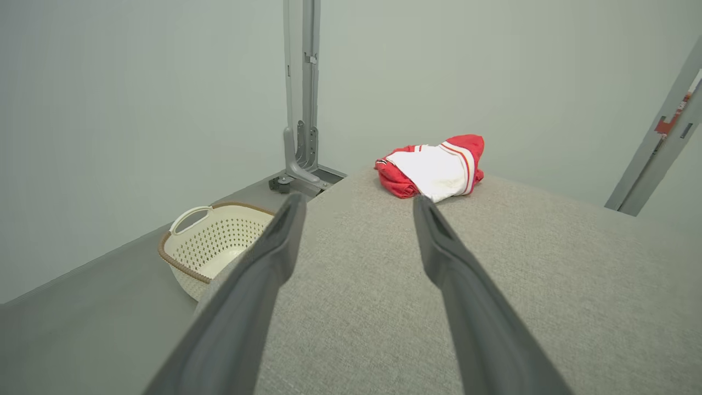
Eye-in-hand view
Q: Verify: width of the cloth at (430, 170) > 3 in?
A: Yes
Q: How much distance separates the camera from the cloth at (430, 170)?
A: 16.0 in
